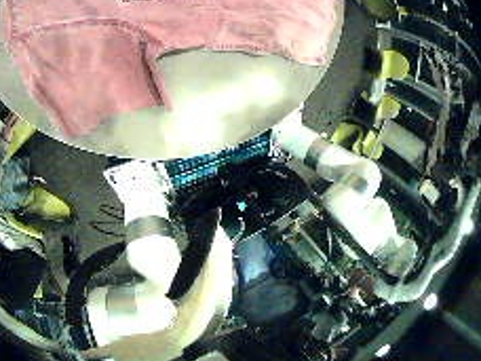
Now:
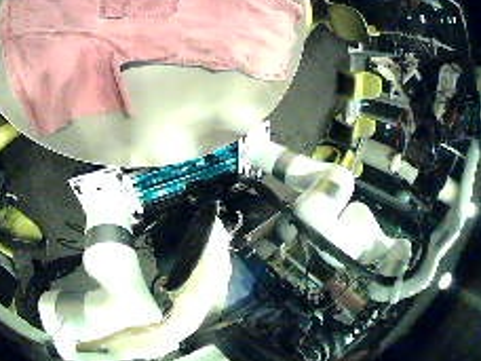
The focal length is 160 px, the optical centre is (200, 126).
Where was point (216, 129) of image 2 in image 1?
[253, 119]
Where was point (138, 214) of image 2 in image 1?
[171, 196]
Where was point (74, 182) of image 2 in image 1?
[109, 173]
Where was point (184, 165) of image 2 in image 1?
[216, 151]
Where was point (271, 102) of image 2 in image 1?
[309, 87]
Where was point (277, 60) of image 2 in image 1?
[318, 43]
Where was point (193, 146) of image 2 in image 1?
[229, 138]
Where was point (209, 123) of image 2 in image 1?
[247, 113]
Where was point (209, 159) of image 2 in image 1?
[242, 145]
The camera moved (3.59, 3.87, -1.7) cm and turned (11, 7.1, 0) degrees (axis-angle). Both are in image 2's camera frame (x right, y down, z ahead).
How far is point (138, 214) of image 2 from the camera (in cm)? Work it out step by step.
In image 1: (171, 196)
Lens distortion: too large to triangulate
Depth ≈ 36.9 cm
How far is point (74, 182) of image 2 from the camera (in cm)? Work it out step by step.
In image 1: (109, 173)
Lens distortion: too large to triangulate
Depth ≈ 27.7 cm
